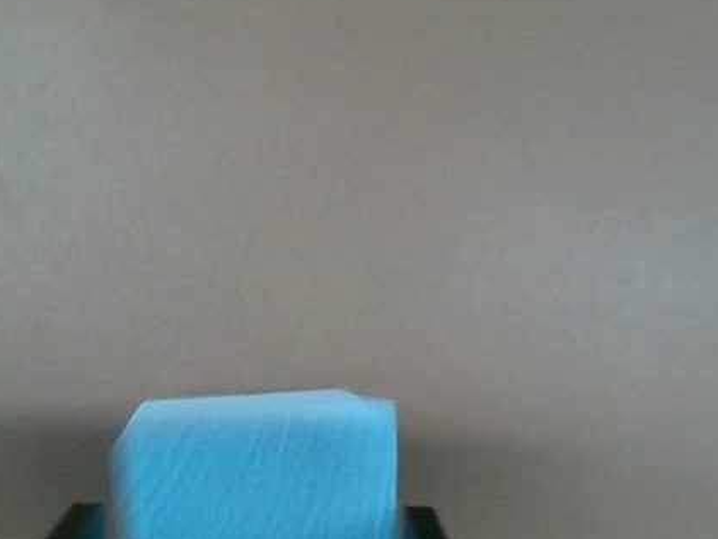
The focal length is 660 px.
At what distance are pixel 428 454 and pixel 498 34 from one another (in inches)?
5.85

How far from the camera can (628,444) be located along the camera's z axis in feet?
0.82

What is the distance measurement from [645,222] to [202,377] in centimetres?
17.4

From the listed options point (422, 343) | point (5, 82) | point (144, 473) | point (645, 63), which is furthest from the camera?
point (645, 63)

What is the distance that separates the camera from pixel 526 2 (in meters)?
0.24

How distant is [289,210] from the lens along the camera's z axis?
0.700 feet

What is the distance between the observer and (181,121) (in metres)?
0.20

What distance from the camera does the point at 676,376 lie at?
0.852 ft

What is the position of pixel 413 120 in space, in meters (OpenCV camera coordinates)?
(0.018, -0.051, 0.229)

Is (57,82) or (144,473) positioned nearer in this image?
(144,473)

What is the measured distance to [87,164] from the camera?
191 millimetres

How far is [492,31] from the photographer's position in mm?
240

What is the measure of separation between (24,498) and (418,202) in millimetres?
154

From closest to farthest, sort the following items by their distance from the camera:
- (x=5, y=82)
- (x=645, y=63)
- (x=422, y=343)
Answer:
1. (x=5, y=82)
2. (x=422, y=343)
3. (x=645, y=63)

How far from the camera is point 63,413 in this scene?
185 mm

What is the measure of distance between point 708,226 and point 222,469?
21.3cm

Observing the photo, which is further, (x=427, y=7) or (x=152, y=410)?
(x=427, y=7)

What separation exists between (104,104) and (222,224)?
50 mm

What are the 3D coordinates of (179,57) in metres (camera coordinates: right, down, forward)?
(-0.056, -0.066, 0.202)

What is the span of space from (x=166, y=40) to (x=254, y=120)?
0.120ft

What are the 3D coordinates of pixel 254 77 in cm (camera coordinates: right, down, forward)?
(-3.4, -6.2, 21.1)

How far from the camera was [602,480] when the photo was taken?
24.5 centimetres

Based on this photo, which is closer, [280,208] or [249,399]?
[249,399]
